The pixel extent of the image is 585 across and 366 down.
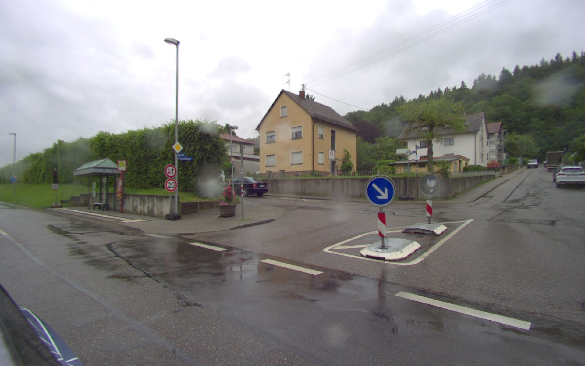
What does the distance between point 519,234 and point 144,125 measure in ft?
69.0

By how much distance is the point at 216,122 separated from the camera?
17.2 metres

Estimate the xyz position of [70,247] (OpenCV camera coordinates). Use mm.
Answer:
(-5538, 1617, 7733)

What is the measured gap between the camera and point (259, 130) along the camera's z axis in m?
37.4

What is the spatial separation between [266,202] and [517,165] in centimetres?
6127

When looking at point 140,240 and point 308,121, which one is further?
point 308,121

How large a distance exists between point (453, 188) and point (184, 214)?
1198cm

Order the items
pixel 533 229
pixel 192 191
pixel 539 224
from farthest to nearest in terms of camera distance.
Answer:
pixel 192 191
pixel 539 224
pixel 533 229

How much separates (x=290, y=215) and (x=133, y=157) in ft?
45.6

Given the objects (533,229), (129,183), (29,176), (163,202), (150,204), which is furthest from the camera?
(29,176)

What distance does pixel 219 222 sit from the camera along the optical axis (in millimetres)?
12177

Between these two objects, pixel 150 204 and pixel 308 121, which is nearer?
pixel 150 204

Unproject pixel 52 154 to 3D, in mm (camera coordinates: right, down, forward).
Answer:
(-26533, -2995, 34318)

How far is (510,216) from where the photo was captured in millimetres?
10899

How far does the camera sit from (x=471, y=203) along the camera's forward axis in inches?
221

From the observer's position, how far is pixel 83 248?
767 cm

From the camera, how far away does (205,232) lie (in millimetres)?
10608

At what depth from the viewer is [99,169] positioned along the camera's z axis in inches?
694

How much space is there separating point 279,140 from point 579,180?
85.3 feet

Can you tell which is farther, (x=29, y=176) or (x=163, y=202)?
(x=29, y=176)

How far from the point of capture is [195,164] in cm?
1583

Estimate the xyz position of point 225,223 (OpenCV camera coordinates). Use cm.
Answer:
(-247, 158, 1191)

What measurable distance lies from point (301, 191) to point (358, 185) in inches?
189
